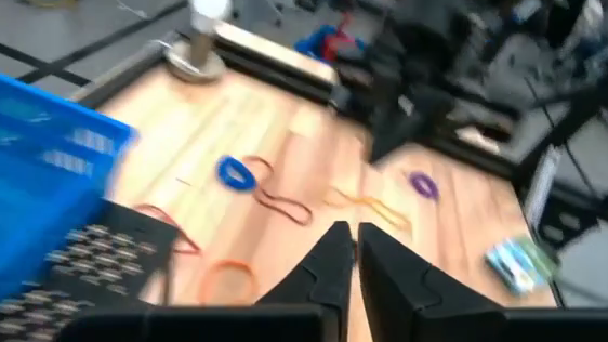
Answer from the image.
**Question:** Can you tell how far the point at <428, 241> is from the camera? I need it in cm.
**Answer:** About 51.0 centimetres

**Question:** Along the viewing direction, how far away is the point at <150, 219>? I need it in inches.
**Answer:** About 9.6 inches

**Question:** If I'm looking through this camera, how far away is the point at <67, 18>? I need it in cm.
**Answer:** About 217.2 centimetres

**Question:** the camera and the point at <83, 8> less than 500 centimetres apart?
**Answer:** Yes

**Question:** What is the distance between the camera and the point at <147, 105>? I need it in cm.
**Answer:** About 53.8 centimetres

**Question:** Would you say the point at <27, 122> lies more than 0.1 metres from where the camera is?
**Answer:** Yes

